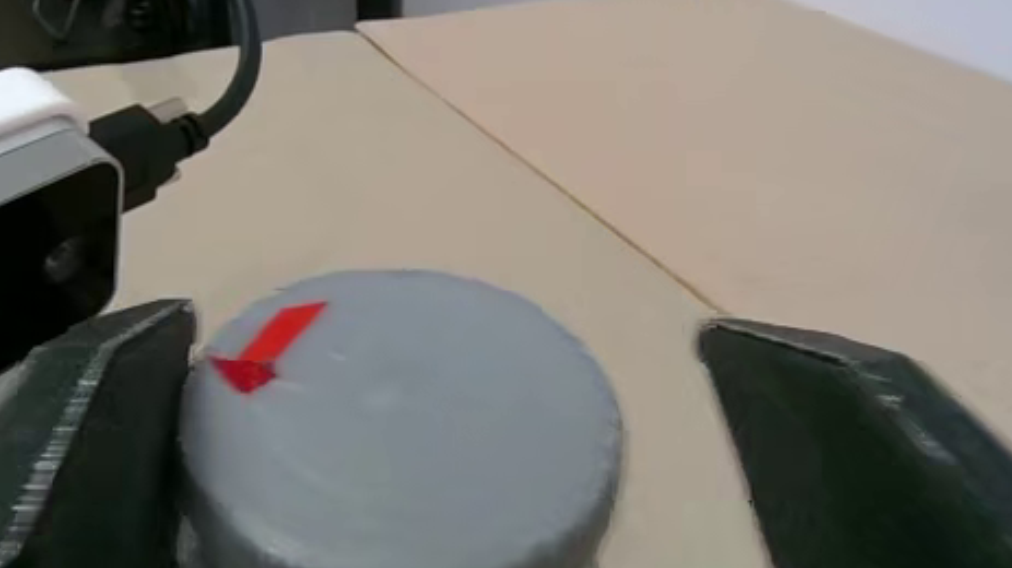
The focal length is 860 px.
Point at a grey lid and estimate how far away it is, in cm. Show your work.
Position in the image: (414, 486)
Edges: (184, 456), (619, 456)
Apparent size = 619 - 184 = 435 px
Actual size ~ 4.2 cm
Depth = focal length * actual size / apparent size = 860 * 4.2 / 435 = 8.3 cm
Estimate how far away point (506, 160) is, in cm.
50.7
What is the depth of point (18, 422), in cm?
6.7
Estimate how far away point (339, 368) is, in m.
0.092
